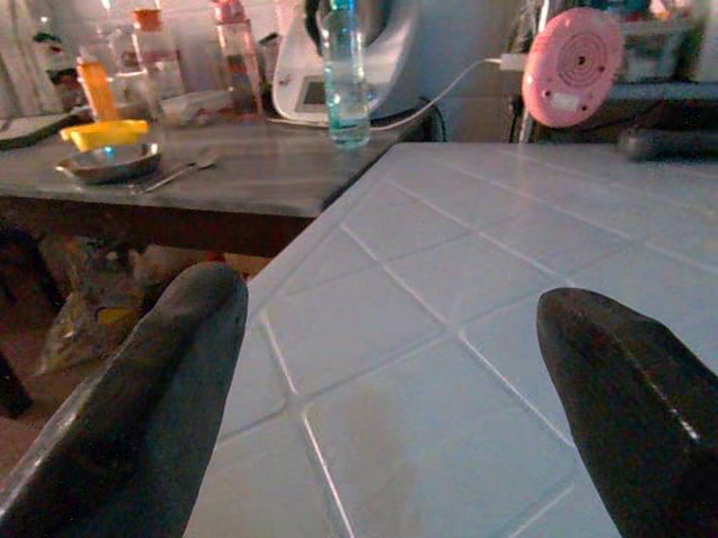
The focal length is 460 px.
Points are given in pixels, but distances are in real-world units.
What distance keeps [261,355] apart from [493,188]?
1.175ft

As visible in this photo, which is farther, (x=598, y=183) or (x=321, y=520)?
(x=598, y=183)

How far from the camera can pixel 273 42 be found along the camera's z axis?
1068 millimetres

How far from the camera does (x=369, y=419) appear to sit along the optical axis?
219mm

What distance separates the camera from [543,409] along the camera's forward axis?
218 mm

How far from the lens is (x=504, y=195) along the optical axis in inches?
19.62

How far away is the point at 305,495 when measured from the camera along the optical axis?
18.5 cm

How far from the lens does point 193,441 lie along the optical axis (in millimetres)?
72

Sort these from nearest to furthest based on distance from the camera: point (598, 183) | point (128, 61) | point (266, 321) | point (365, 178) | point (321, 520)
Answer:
point (321, 520) < point (266, 321) < point (598, 183) < point (365, 178) < point (128, 61)

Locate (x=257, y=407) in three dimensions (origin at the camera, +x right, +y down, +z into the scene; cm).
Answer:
(-5.2, 7.3, 23.2)

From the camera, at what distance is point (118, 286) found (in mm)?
1351

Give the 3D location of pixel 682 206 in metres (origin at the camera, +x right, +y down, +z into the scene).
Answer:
(0.315, -0.057, 0.437)

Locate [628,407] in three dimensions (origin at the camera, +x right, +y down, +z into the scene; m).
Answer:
(0.041, 0.022, 0.069)

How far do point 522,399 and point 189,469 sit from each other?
0.626 feet

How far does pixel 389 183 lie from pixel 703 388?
51.8 cm

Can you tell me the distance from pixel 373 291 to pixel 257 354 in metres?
0.098

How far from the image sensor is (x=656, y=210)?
432 millimetres

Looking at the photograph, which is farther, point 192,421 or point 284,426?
point 284,426

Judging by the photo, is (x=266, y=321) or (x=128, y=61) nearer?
(x=266, y=321)

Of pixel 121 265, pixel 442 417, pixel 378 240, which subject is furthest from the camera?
pixel 121 265

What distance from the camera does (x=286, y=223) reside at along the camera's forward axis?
53.5 cm

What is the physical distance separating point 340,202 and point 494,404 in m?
0.332

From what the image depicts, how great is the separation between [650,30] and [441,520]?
705 mm
